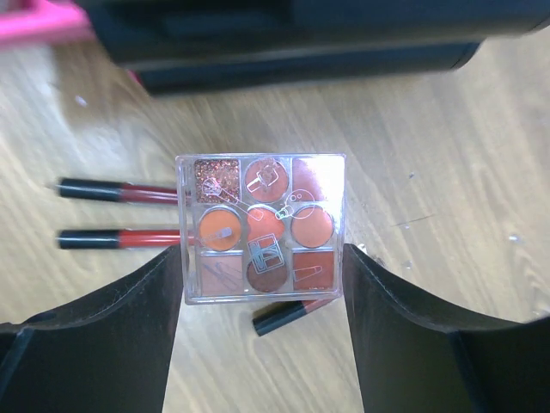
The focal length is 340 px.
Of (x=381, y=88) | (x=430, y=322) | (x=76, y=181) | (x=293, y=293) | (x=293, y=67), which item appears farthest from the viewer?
(x=381, y=88)

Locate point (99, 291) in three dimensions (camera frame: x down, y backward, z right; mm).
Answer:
(23, -95, -51)

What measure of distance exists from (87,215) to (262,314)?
5.51 inches

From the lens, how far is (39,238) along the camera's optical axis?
0.224 meters

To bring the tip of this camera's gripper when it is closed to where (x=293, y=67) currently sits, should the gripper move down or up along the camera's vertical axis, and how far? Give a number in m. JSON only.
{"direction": "up", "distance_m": 0.100}

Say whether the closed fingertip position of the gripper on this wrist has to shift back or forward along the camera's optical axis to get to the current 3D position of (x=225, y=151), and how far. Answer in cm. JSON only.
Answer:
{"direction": "forward", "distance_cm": 8.3}

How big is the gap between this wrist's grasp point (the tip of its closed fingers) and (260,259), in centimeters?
0.3

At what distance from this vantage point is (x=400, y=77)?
0.793 feet

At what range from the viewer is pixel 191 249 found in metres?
0.148

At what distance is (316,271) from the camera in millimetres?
151

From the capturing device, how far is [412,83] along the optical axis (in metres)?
0.243

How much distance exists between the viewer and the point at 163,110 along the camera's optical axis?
0.739 ft

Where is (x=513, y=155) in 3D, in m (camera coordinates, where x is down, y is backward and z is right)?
(-0.041, -0.258, 0.183)

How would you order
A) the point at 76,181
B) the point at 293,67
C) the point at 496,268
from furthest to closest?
the point at 496,268 > the point at 76,181 > the point at 293,67

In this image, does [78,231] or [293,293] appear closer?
[293,293]

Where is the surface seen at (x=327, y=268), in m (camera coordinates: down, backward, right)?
(0.027, -0.151, 0.023)

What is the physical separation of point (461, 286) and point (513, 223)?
64 millimetres

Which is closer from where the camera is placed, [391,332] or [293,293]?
[391,332]

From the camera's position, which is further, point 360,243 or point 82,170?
point 360,243

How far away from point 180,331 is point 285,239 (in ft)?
0.463

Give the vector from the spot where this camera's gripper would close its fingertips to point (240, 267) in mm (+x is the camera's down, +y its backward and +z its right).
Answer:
(6, 0, -10)

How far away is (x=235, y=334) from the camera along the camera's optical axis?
247 mm

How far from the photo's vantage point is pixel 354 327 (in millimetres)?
124

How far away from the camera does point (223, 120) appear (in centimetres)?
23.0

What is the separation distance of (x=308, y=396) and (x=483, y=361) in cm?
24.1

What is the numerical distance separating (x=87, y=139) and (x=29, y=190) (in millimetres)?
51

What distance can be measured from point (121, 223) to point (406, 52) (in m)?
0.208
